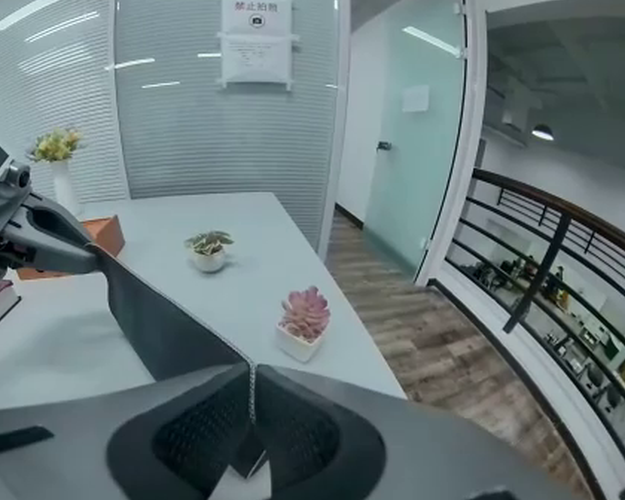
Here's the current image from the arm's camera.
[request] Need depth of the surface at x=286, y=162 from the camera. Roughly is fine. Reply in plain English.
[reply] I'd estimate 113 centimeters.
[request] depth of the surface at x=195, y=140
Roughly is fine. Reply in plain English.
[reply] Around 92 centimeters.
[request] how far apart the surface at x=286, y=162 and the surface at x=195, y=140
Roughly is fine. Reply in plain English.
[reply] Just about 47 centimeters.
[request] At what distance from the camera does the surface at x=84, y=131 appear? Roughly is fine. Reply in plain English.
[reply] The camera is 67 centimeters from the surface at x=84, y=131.
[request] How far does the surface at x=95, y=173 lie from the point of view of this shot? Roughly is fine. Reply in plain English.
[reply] Somewhere near 78 centimeters.
